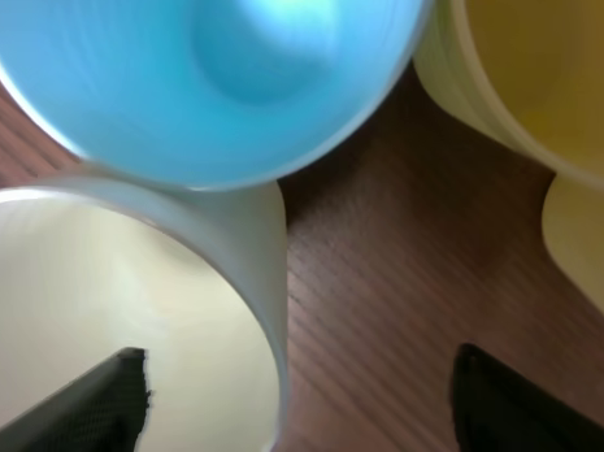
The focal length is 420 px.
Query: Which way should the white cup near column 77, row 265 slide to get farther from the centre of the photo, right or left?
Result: left
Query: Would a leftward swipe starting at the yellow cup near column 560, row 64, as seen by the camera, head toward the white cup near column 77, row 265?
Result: yes
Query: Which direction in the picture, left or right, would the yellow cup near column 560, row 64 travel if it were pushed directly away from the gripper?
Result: right
